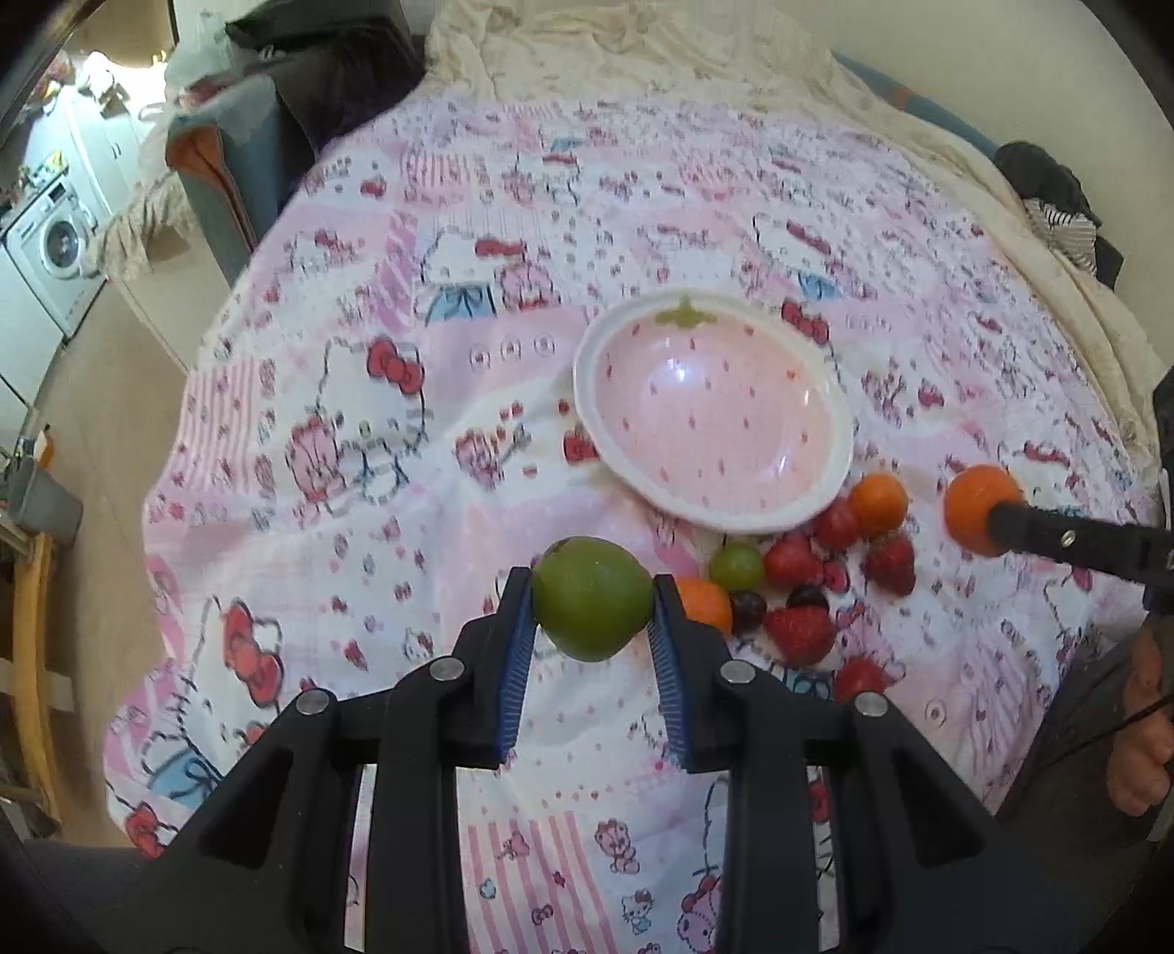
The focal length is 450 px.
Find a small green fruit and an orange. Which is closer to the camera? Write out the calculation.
Small green fruit: pixel (593, 591), depth ≈ 10.2 cm
Orange: pixel (878, 501), depth ≈ 24.7 cm
Compare the depths: 10.2 < 24.7
Closer to the camera: small green fruit
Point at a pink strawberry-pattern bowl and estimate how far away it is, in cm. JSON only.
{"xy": [706, 405], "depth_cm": 31.1}
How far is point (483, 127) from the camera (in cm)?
50.9
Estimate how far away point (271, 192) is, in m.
0.332
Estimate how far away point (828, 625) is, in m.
0.200
